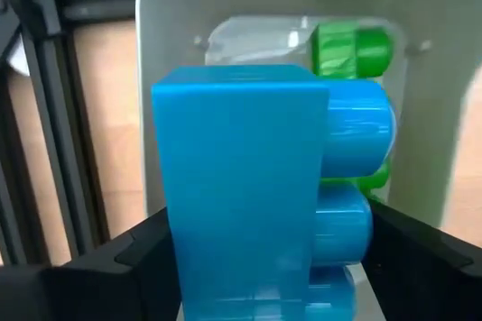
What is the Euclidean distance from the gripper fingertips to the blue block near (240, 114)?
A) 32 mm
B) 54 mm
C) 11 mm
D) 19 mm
B)
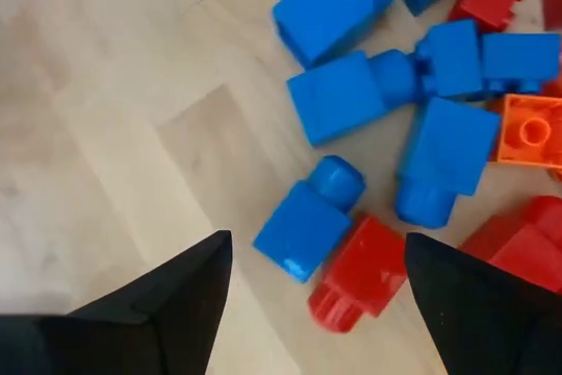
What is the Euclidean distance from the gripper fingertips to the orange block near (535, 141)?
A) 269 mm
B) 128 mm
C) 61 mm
B)
